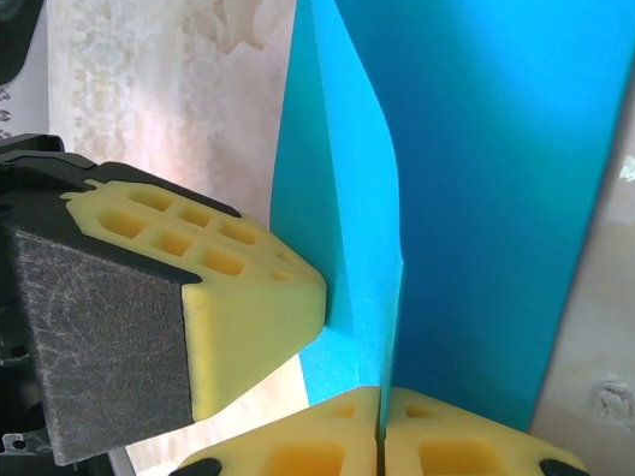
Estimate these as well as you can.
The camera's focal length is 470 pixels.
The distance from the fingertips to the cyan-blue paper at [458, 66] is 6.7 cm.
